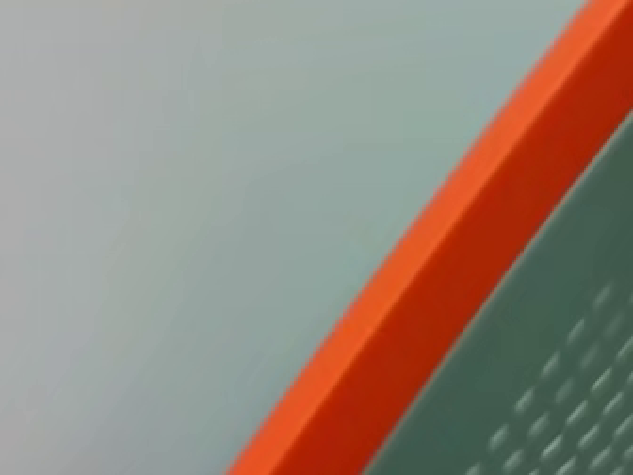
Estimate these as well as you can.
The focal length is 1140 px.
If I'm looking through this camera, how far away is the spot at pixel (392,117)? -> 305 mm
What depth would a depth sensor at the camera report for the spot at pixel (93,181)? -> 243 mm
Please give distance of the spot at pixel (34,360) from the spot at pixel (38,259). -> 23 mm
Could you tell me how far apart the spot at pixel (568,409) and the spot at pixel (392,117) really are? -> 90 mm
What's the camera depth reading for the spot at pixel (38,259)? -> 238 mm
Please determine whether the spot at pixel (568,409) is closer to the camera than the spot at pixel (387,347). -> No
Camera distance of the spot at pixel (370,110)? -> 298 mm
